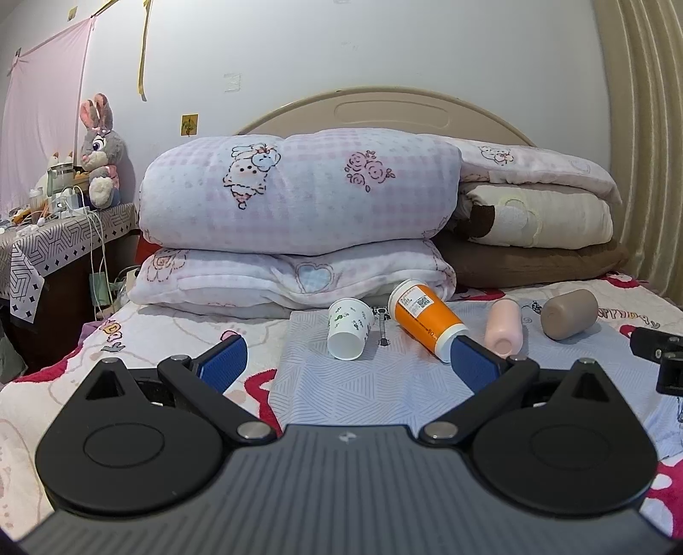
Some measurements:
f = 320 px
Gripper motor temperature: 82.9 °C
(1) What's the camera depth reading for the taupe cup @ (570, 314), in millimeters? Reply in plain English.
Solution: The camera is 422 millimetres from the taupe cup @ (570, 314).
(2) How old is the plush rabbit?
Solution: I can't tell the plush rabbit's age from a photo.
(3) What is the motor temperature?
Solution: 82.9 °C
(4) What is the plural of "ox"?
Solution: Oxen
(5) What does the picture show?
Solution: A gripper faces a bed with several cups lying on a pale blue mat, folded bedding behind them, and a plush rabbit on a table to the left.
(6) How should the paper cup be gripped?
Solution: Gently, so it isn't crushed.
